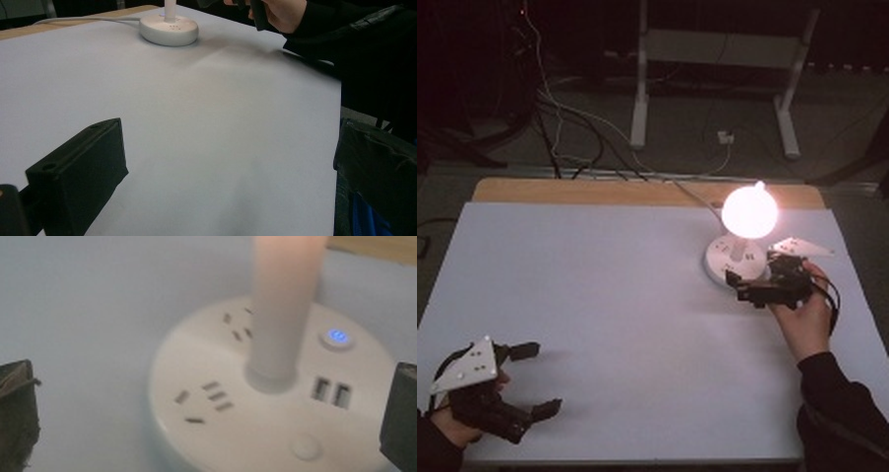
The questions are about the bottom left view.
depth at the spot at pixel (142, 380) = 205 millimeters
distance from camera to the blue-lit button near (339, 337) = 182 millimeters
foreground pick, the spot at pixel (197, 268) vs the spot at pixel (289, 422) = The spot at pixel (289, 422)
